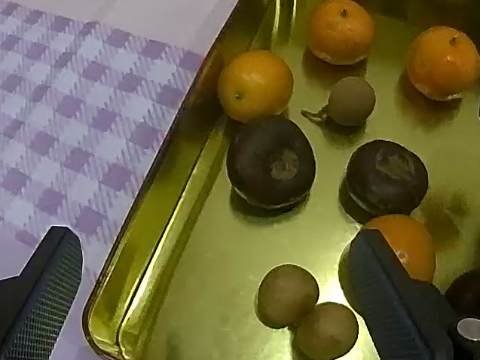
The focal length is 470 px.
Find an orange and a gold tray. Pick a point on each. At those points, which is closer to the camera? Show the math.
Orange: pixel (255, 86), depth ≈ 21.1 cm
Gold tray: pixel (171, 303), depth ≈ 19.0 cm
Depths: 19.0 < 21.1
Closer: gold tray
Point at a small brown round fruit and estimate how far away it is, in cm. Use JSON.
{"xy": [288, 293], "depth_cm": 17.0}
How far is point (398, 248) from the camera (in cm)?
16.2
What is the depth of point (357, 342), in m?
0.172
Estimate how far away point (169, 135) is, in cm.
18.1
